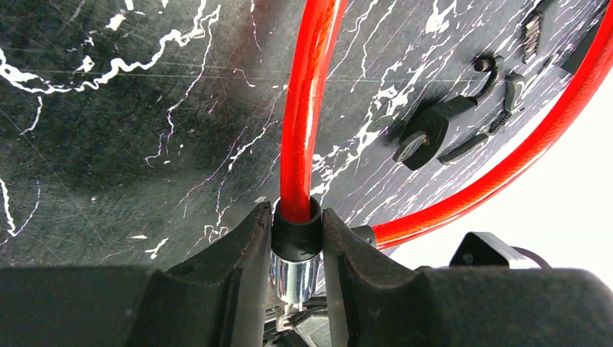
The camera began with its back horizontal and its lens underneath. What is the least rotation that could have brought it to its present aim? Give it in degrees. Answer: 62
